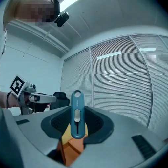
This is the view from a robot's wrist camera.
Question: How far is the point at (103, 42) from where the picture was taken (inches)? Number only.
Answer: 39.9

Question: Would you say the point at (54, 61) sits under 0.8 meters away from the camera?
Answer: no

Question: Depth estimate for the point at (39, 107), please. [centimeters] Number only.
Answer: 15.4

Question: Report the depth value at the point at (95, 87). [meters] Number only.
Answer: 0.978

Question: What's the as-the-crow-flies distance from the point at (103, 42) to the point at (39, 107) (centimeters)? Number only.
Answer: 161.2

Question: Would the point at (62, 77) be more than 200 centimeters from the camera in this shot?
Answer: no

